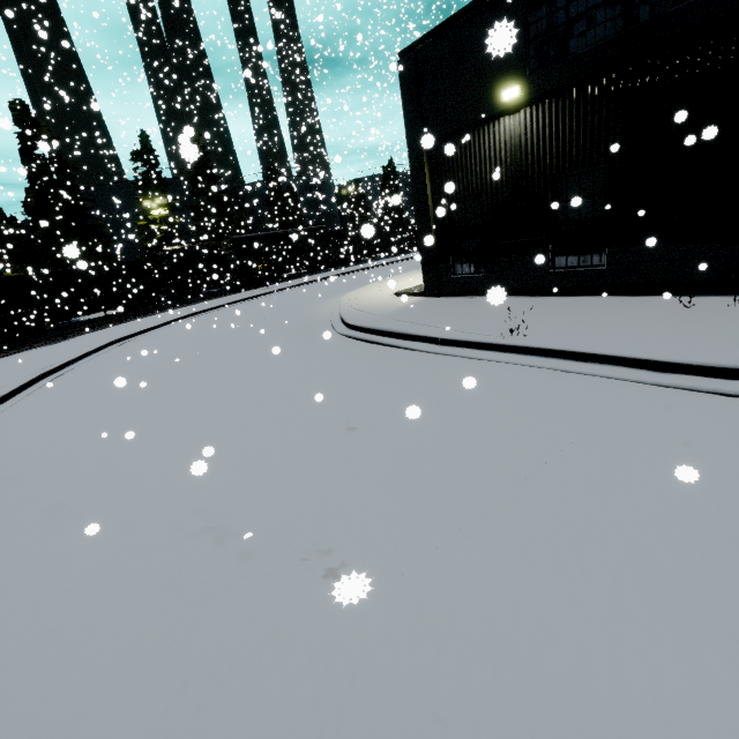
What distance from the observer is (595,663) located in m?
2.29

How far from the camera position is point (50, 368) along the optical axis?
13547 mm

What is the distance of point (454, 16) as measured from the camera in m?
10.3

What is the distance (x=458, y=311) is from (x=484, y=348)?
3434 mm

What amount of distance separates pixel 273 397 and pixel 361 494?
4.01m

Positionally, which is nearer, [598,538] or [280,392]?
[598,538]

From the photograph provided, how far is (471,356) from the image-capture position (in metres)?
7.77

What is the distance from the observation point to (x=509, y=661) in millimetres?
2371

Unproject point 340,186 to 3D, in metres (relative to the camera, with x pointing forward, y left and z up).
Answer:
(71.00, 5.66, 35.17)

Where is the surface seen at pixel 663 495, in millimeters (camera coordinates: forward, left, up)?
(3447, -2742, -1180)

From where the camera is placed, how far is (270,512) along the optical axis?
4.16 meters

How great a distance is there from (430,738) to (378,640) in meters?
0.65

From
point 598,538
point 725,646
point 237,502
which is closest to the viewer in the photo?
point 725,646

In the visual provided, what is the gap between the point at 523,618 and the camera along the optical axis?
2.61 metres

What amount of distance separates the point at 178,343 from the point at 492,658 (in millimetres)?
16269

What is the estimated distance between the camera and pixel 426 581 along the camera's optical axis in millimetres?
3029

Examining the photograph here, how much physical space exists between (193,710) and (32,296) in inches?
1325

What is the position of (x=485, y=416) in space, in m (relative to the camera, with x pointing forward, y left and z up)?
(5.40, -1.70, -0.68)

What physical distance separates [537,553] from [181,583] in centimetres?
320

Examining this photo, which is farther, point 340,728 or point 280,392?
point 280,392

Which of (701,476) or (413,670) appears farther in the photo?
(701,476)

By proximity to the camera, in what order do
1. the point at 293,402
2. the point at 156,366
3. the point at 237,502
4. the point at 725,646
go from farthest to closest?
the point at 156,366
the point at 293,402
the point at 237,502
the point at 725,646

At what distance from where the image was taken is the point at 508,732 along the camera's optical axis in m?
2.04
